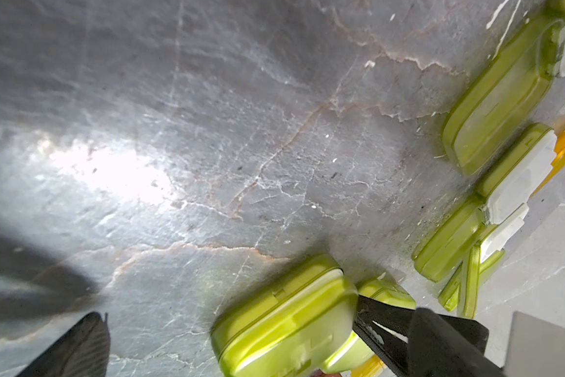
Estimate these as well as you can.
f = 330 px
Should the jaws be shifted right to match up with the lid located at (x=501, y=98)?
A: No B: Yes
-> B: Yes
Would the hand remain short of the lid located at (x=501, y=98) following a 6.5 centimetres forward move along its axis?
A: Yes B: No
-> A: Yes
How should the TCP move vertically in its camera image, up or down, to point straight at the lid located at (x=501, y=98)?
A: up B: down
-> A: up
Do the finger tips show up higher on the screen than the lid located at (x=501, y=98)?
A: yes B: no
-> B: no
